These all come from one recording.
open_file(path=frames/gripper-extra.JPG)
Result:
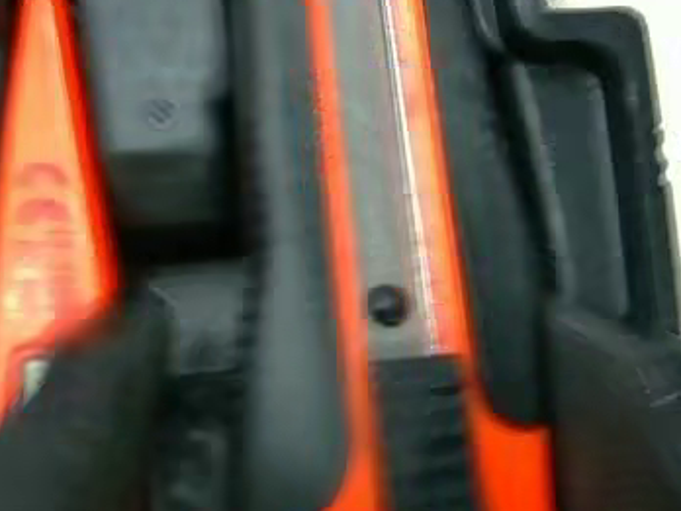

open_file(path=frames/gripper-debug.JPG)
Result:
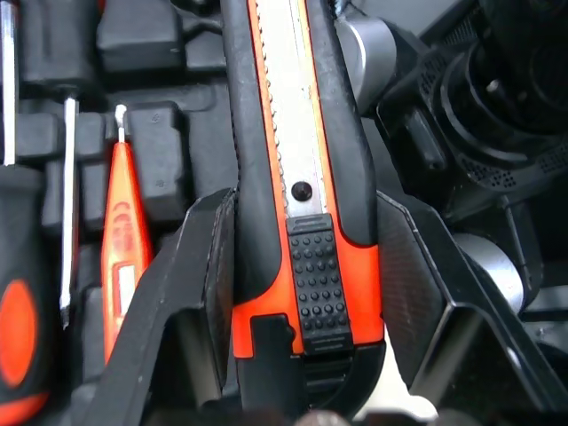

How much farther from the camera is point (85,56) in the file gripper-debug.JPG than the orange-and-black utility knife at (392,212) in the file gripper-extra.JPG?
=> 48 mm
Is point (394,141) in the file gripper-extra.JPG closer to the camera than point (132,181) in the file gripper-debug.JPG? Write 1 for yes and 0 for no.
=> 1
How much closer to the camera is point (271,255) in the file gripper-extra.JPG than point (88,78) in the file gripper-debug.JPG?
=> 47 mm
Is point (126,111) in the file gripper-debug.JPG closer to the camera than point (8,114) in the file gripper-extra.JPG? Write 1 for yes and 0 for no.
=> 0
